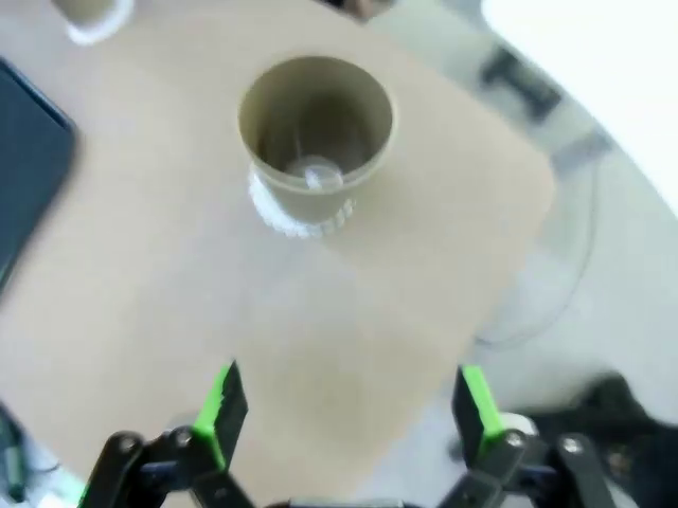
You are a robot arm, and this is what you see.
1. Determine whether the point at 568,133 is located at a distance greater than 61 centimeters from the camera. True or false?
True
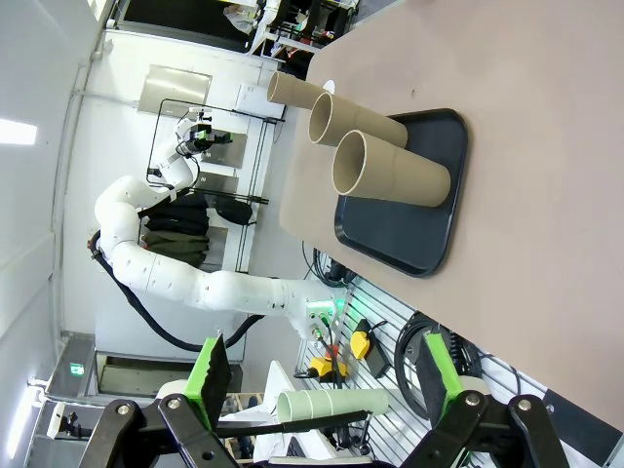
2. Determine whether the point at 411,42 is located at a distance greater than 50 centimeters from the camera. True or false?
True
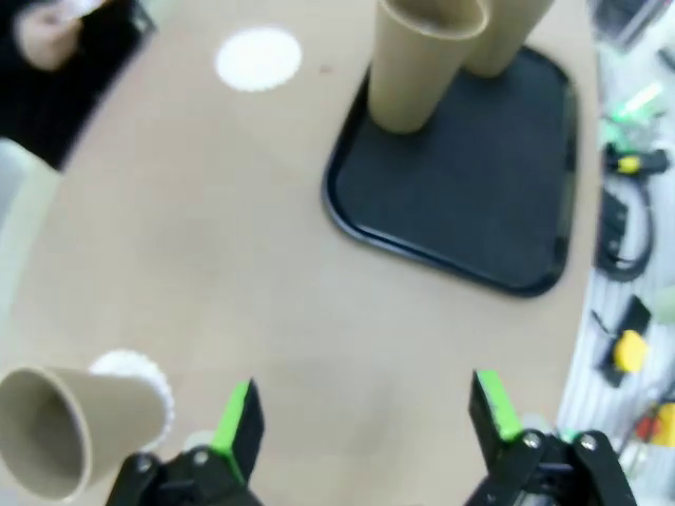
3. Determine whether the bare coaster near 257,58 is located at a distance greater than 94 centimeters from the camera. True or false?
False
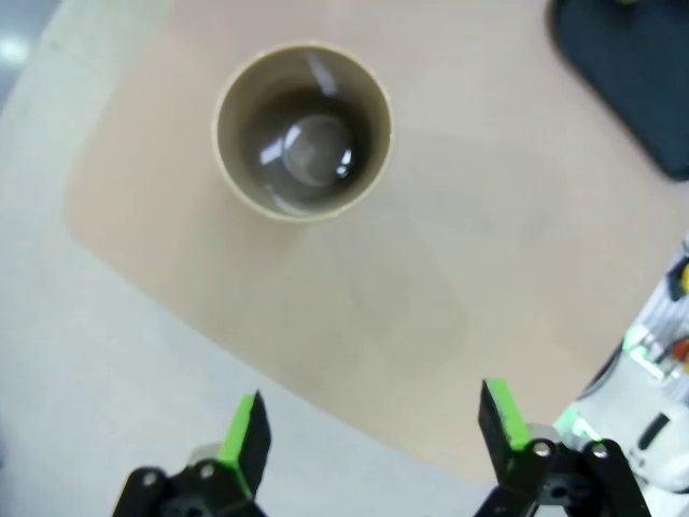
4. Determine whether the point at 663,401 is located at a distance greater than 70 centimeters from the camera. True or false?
False
